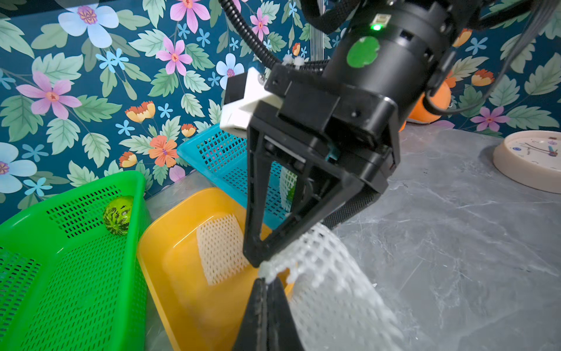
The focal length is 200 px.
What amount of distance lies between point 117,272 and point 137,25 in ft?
1.453

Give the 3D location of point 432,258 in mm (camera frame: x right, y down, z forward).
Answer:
(235, 111, 284)

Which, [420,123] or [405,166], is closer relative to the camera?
[405,166]

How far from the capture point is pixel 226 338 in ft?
0.816

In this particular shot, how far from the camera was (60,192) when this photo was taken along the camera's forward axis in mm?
409

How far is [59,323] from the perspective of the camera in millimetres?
295

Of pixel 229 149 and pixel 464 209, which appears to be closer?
pixel 464 209

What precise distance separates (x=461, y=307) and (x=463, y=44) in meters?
0.542

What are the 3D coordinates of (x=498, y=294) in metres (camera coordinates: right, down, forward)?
(0.280, 0.136, 0.241)

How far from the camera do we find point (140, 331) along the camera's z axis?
24.4 cm

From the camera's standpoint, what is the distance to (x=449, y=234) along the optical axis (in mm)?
306

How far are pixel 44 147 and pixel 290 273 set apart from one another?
20.52 inches

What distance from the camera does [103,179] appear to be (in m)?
0.403

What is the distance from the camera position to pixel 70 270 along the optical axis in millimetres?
364

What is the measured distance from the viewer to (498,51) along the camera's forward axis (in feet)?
1.414

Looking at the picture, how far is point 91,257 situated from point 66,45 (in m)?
0.364

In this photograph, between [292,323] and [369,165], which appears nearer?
[292,323]

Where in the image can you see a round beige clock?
(531, 157)
